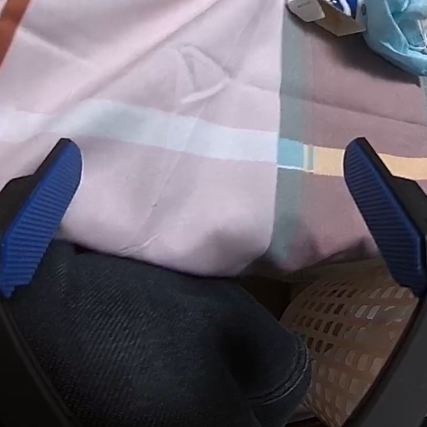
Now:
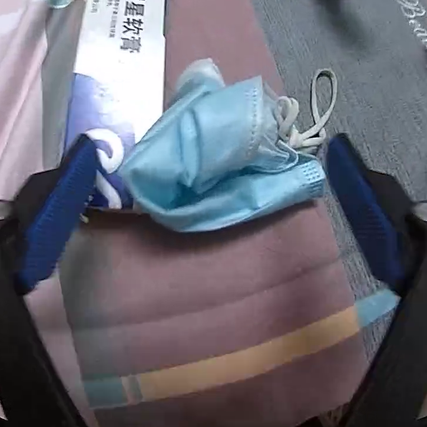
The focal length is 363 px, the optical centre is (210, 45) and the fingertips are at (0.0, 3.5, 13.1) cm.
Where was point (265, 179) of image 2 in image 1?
[413, 44]
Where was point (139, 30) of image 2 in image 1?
out of view
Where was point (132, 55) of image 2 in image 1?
out of view
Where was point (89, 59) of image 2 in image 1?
out of view
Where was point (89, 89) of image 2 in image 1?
out of view
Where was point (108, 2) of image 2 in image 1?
out of view
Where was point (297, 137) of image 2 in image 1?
[424, 38]
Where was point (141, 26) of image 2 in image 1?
out of view
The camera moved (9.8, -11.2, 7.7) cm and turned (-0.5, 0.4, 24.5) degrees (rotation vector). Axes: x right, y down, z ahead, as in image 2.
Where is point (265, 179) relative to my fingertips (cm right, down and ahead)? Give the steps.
In image 1: (413, 44)
Lens distortion: too large to triangulate
Estimated depth ≈ 13.7 cm
Right of the camera ≈ 2.2 cm
Down from the camera ≈ 5.4 cm
Offset = (right, down, depth) − fingertips = (2.2, 5.4, 13.7) − (0.0, 3.5, 13.1) = (2.2, 1.9, 0.6) cm
Between the fingers? no
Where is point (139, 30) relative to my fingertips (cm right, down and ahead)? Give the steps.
In image 1: out of view, so can't triangulate
Estimated depth ≈ 16.6 cm
Right of the camera = (x − centre x) × depth ÷ focal length = (139 − 210) × 16.6 ÷ 363 = -3.2 cm
Down from the camera = (y − centre y) × depth ÷ focal length = (30 − 45) × 16.6 ÷ 363 = -0.7 cm
Offset = (right, down, depth) − fingertips = (-3.2, -0.7, 16.6) − (0.0, 3.5, 13.1) = (-3.2, -4.2, 3.5) cm
Between the fingers? no
